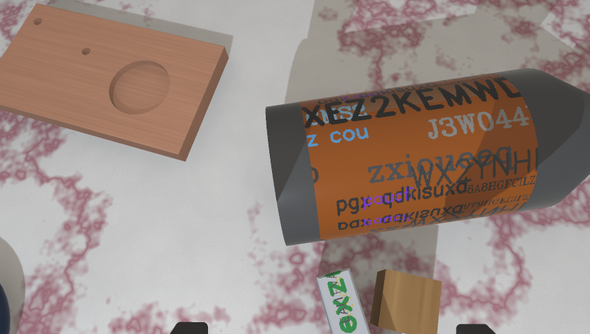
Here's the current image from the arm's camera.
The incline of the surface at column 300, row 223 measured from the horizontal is 56 degrees.
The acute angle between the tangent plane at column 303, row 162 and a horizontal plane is 12 degrees.
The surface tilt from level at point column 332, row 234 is 79 degrees.
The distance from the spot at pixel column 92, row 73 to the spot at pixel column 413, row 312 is 9 inches.
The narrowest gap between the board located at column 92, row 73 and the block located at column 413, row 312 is 5 inches.
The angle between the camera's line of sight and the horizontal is 71 degrees.
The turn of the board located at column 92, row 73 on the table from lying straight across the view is 17 degrees.
